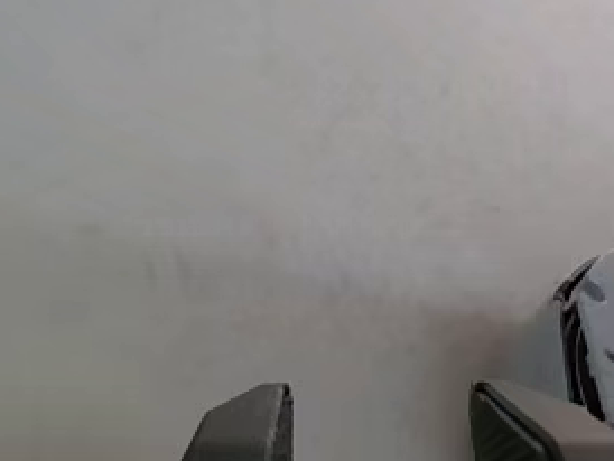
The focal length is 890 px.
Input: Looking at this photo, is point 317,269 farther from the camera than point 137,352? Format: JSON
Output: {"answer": true}
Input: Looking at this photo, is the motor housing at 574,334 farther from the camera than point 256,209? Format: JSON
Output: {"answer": false}
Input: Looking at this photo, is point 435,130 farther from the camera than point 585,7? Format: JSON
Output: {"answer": false}
